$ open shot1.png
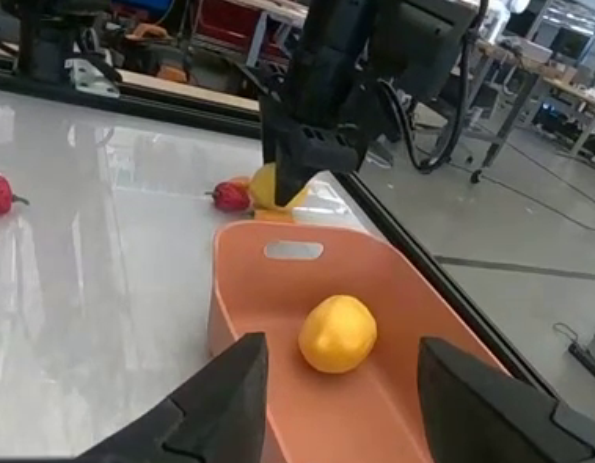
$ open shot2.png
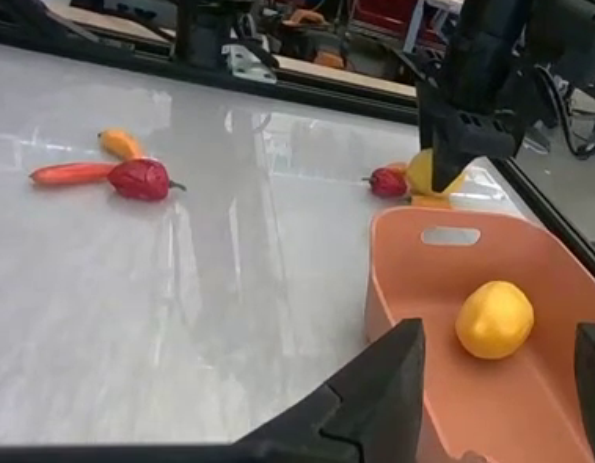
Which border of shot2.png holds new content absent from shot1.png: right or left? Left
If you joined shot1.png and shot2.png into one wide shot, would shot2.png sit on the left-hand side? Yes
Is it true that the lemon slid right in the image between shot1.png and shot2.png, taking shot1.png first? Yes
